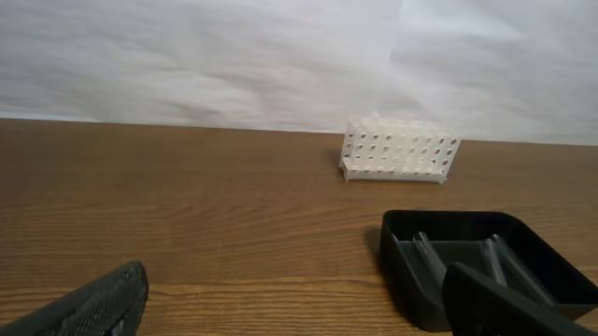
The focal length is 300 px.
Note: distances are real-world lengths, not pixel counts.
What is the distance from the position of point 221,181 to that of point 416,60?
1.480ft

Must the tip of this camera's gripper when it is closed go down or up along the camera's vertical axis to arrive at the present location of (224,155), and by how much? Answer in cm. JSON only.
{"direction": "up", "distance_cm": 6.0}

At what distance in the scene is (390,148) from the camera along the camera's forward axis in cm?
48.3

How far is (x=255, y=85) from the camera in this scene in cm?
59.3

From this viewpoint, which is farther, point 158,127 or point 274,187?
point 158,127

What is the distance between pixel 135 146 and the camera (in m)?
0.524

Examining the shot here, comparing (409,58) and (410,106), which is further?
(410,106)

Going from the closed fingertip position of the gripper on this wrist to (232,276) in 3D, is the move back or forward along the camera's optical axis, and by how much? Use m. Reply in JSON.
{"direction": "forward", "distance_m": 0.214}

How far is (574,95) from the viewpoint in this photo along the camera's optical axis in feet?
2.272

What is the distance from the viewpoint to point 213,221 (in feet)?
1.243

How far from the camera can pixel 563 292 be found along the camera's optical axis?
0.311 meters

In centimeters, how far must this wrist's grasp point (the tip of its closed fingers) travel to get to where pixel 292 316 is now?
20.9

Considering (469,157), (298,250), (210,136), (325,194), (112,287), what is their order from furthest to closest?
(469,157) → (210,136) → (325,194) → (298,250) → (112,287)

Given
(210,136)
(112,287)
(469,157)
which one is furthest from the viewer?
(469,157)

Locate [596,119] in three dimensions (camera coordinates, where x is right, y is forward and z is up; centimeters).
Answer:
(74.2, 73.6, 12.1)

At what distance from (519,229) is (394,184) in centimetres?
18.1

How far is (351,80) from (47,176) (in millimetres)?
535

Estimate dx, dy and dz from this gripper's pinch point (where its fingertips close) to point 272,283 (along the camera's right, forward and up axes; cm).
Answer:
(-2.2, 21.2, -8.1)

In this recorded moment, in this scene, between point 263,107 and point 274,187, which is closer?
point 274,187

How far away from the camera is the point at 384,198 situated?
466 mm

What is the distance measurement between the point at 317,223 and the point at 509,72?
22.40 inches

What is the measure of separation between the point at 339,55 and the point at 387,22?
10.4 cm

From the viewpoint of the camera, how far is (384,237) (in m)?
0.343

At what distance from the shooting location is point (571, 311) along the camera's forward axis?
27.4cm

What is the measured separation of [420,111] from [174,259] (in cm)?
57.7

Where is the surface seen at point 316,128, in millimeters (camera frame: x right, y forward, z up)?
(49, 655, 88)

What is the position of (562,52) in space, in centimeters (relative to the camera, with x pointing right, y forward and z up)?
(56.6, 63.3, 24.6)
